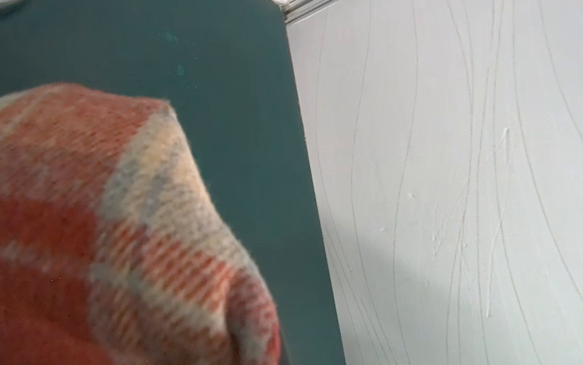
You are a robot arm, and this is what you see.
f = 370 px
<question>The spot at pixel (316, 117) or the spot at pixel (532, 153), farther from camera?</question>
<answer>the spot at pixel (316, 117)</answer>
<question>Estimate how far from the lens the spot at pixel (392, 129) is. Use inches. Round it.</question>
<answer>26 inches</answer>
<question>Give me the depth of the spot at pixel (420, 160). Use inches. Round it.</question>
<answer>25 inches</answer>
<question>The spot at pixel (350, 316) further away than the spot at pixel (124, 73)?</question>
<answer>yes</answer>
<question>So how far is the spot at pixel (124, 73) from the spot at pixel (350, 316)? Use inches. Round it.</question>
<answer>22 inches</answer>
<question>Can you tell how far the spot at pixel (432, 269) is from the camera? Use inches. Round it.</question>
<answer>25 inches</answer>
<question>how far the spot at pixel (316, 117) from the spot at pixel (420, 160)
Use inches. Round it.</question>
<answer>8 inches</answer>
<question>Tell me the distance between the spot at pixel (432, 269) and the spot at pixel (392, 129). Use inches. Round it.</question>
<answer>9 inches</answer>
